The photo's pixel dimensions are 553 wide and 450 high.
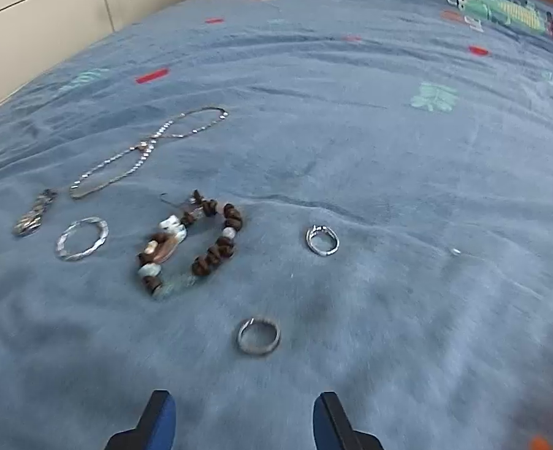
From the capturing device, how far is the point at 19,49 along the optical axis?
0.953m

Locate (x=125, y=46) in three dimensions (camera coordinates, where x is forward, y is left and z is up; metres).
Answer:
(0.682, 0.295, 0.386)

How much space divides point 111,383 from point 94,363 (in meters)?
0.017

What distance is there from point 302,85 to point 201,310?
0.293 m

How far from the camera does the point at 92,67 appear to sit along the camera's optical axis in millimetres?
596

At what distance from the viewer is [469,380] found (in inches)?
5.86

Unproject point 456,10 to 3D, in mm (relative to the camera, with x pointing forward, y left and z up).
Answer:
(909, -536, 668)

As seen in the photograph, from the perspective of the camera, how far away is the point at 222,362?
166 mm

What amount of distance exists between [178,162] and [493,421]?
0.897 ft

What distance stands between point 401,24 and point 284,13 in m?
0.251

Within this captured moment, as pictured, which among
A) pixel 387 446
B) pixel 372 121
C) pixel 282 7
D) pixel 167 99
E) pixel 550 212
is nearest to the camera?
pixel 387 446

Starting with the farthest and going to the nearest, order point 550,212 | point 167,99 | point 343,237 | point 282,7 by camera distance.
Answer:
1. point 282,7
2. point 167,99
3. point 550,212
4. point 343,237

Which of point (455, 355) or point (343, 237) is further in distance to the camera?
point (343, 237)

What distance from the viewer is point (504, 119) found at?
357 millimetres

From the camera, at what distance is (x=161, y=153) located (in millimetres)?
309

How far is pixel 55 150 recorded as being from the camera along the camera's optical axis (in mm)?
346

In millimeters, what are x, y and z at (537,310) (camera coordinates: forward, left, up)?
(176, -151, -39)

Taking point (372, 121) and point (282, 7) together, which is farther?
point (282, 7)

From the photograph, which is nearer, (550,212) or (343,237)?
(343,237)

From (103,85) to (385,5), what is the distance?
0.757 meters

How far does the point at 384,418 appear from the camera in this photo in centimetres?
13.9

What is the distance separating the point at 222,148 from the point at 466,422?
25.4cm

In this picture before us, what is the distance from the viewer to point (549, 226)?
0.227 m
